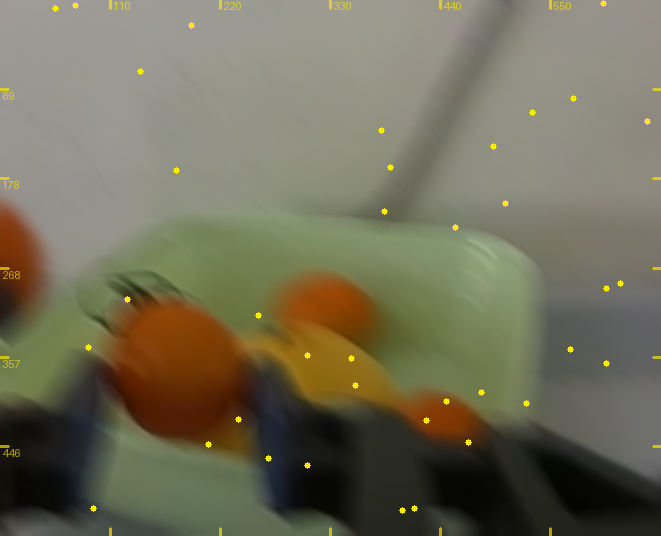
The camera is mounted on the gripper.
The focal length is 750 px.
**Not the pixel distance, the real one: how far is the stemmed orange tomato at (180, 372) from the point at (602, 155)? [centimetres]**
27.8 cm.

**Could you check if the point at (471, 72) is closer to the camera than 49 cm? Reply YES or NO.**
YES.

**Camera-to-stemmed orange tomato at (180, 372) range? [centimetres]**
13.0 cm.

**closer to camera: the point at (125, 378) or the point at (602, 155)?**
The point at (125, 378).

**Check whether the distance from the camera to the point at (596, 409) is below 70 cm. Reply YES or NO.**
YES.

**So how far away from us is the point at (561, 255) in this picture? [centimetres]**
37.2 cm.

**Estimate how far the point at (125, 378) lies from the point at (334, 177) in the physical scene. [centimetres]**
24.8 cm.

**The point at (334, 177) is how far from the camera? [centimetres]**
36.7 cm.

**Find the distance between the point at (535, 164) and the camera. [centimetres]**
35.3 cm.

